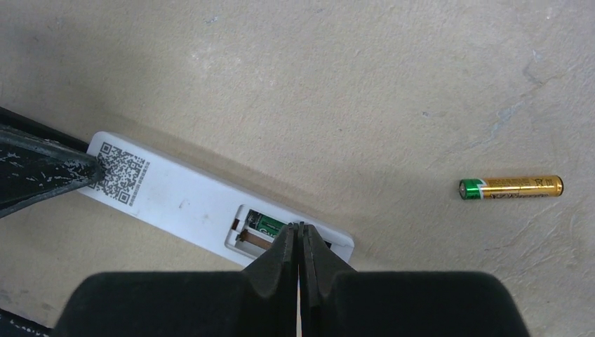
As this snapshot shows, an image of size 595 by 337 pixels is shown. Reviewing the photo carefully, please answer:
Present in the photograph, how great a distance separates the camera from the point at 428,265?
0.17m

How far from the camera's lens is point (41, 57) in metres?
0.17

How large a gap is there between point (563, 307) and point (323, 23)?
194mm

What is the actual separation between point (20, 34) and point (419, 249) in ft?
0.84

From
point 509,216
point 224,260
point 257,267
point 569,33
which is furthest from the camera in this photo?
point 224,260

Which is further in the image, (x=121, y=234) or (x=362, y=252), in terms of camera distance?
(x=121, y=234)

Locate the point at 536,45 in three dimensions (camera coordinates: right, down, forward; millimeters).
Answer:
(105, -57, 135)

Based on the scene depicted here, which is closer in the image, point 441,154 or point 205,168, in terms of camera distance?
point 441,154

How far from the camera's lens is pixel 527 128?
5.65 inches

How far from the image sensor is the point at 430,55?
14.3 centimetres

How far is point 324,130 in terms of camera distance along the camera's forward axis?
0.16 meters

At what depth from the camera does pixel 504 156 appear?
0.486 ft

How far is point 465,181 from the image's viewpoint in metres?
0.15

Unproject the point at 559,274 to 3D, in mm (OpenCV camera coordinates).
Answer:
(133, 53, 157)

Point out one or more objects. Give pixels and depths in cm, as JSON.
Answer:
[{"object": "green-labelled battery", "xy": [264, 225], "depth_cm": 15.7}, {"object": "mottled tabletop", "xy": [316, 85], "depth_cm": 15.5}, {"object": "gold battery", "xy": [511, 187], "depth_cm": 14.2}]

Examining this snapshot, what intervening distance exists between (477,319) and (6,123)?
194mm

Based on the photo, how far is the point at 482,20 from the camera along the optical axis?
13.7 centimetres

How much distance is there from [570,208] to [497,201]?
3.4cm
